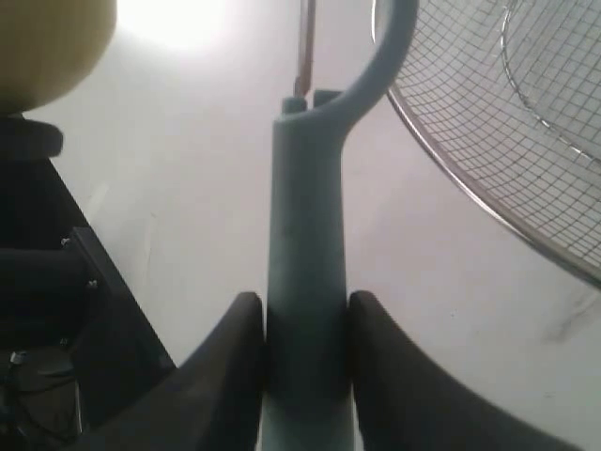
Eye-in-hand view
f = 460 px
The surface at (159,368) lies at roughly 39 centimeters from the camera.
From where the picture was taken, the surface at (290,221) is about 11 centimeters away.
In this image, the surface at (473,339) is behind the surface at (354,349) by roughly 14 centimeters.
Straight-line distance, the surface at (222,384) to the surface at (578,291): 20 centimeters.
The image puts the surface at (222,384) at a depth of 8 centimeters.
The surface at (369,83) appears at a camera distance of 12 centimeters.
